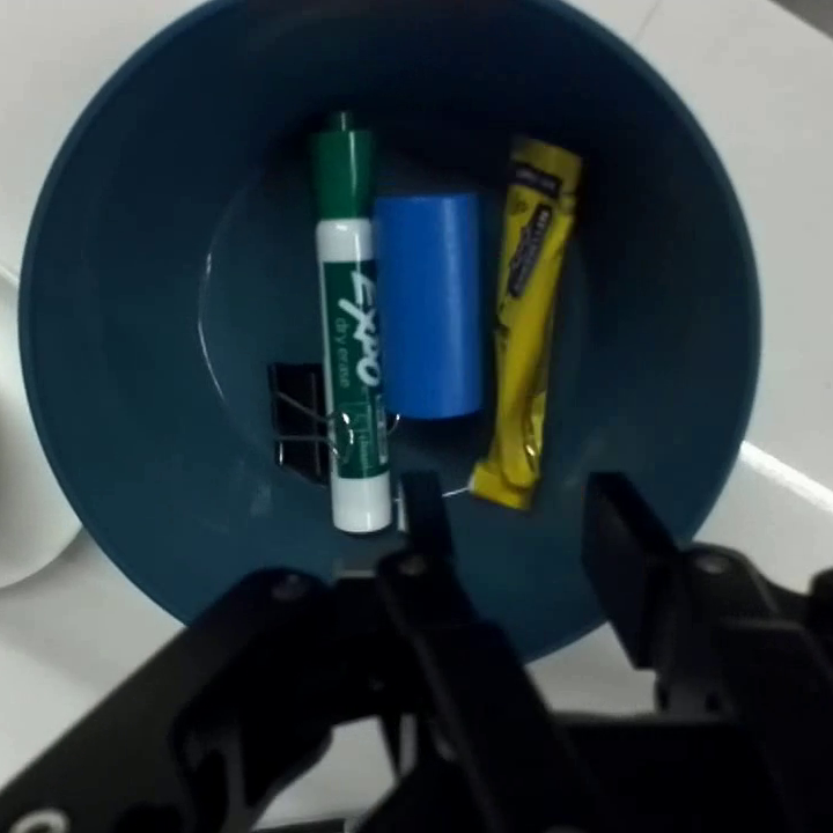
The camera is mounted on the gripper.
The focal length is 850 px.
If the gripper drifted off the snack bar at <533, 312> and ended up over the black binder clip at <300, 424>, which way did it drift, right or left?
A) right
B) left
B) left
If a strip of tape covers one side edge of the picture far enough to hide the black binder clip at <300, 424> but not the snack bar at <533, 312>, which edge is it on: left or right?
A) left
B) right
A) left
